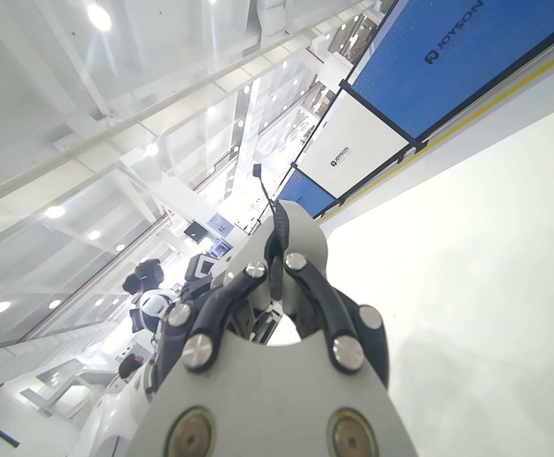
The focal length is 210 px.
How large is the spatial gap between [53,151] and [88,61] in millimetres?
2172

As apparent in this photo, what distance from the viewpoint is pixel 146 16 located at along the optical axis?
4.531 meters

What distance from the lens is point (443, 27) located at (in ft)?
4.897

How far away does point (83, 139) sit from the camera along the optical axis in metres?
4.724

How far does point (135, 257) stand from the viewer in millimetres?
7302

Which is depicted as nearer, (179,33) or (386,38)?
(386,38)

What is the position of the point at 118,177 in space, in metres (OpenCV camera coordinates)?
(-4.747, -1.225, 5.629)

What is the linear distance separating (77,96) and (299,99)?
7.384 m

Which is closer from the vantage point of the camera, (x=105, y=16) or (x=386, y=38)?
(x=386, y=38)

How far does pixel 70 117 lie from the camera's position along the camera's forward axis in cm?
441.0

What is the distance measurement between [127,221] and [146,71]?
186.88 inches

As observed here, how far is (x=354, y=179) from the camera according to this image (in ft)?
9.366

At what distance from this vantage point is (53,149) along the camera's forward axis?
4.408 metres

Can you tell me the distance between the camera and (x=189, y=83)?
20.532ft

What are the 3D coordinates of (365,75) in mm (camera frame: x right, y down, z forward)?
(860, -1442, 1951)

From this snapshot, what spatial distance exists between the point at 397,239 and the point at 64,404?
332.18 inches

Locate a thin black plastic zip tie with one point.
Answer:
(257, 170)

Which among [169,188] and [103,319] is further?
[103,319]
